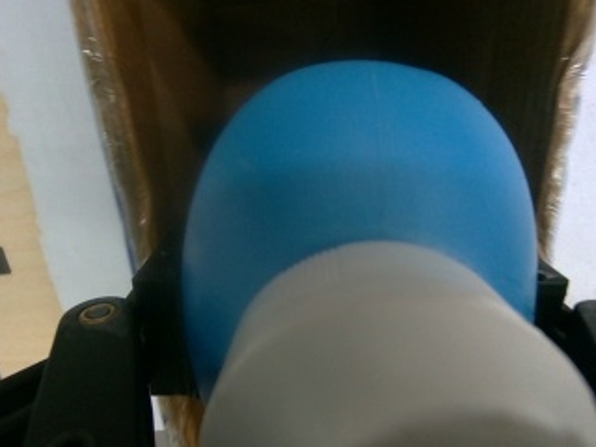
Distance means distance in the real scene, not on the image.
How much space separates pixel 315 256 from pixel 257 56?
18.3 centimetres

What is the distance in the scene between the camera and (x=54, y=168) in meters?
0.26

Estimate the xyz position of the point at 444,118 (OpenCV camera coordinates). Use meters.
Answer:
(0.030, -0.022, 0.085)

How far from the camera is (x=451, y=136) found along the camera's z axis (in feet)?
0.27

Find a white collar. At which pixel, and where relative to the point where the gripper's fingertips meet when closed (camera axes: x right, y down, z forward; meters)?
(401,354), offset (0.006, 0.010, -0.061)

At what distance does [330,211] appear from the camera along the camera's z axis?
78mm

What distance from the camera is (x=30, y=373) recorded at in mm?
80

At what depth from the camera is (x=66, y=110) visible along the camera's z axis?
0.799ft

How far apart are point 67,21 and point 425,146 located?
0.24m

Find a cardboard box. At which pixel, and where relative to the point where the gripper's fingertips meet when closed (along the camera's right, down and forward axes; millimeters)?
[125, 140], offset (-44, -25, -28)

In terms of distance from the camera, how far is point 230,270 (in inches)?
3.25

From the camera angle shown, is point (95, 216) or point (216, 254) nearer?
point (216, 254)

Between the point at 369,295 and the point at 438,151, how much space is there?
37 mm

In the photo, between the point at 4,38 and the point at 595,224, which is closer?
the point at 4,38

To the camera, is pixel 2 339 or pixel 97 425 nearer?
pixel 97 425

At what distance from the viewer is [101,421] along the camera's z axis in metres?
0.06

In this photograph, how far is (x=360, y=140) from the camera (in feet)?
0.26

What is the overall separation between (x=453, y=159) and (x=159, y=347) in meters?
0.08

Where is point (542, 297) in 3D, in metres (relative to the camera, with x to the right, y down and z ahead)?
(0.055, 0.017, 0.092)
